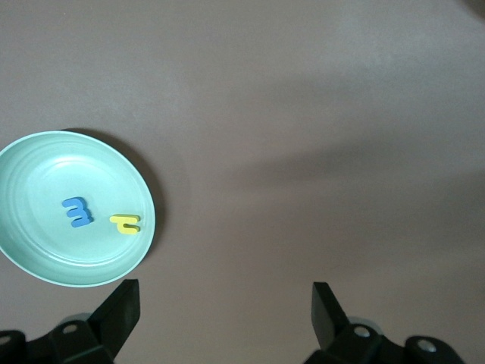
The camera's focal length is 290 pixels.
Give me the fingertip distance to the small yellow hooked foam letter. Give it in millimetres.
248 mm, roughly.
How much left-right adjustment before the fingers are lined up with the green plate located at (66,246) (millimetres)?
224 mm left.
Determine the axial distance between the fingertips and the green plate. Give it in millimetres.
Looks like 215 mm.
